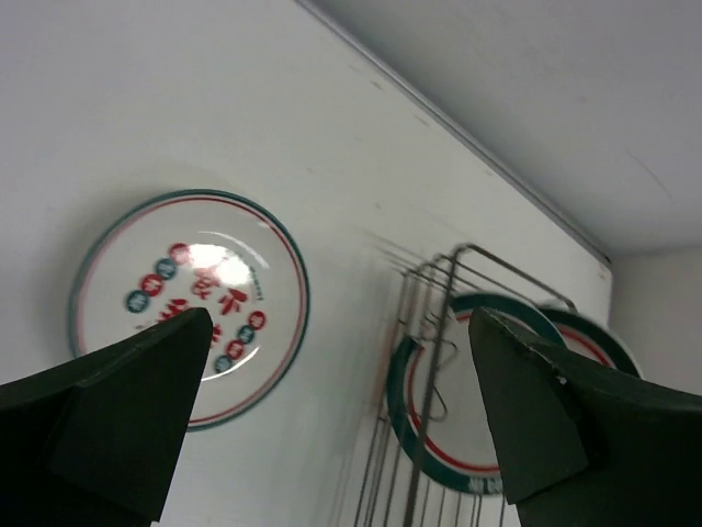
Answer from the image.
How far off is point <596, 89> from whoever took this picture in cm? Use a full sentence.
Answer: The depth of point <596, 89> is 51.7cm.
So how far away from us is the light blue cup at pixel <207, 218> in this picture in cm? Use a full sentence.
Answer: I can't answer that: there isn't a light blue cup in the photo.
distance camera point <380, 443>
Give it in cm. Use a full sentence.
Answer: The distance between the lens and point <380, 443> is 46.7cm.
Estimate depth: the green-ringed plate at pixel <459, 412>. Give it in cm. Use a full sentence.
Answer: The camera is separated from the green-ringed plate at pixel <459, 412> by 42.2cm.
